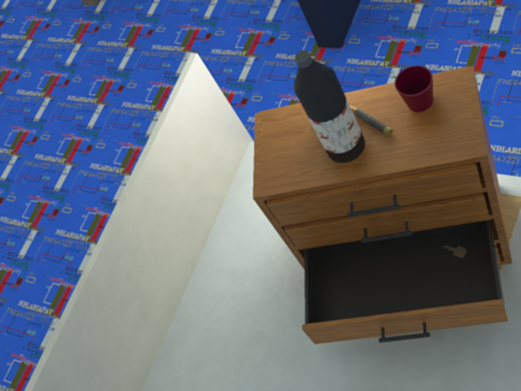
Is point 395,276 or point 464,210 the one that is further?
point 395,276

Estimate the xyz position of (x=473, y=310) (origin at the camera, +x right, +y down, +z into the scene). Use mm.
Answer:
(471, 255, 1751)

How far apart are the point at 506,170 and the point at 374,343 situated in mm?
1205

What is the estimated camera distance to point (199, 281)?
2330 millimetres

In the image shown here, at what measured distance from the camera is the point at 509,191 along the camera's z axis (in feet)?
6.958

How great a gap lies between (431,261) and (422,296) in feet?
0.310

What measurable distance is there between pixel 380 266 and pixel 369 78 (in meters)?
1.595

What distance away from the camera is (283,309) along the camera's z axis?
7.165 feet

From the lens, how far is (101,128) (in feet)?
12.632

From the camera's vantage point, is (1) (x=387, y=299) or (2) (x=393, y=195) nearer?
(2) (x=393, y=195)

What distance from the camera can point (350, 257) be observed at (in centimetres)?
202.3

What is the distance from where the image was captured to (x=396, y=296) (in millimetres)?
1924

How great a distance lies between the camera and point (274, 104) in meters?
3.529

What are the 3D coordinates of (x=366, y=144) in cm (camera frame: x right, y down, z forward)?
(23.2, -11.1, 173.1)

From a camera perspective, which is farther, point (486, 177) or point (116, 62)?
point (116, 62)

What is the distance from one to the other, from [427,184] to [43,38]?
3.223 m

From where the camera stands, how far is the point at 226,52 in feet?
12.489
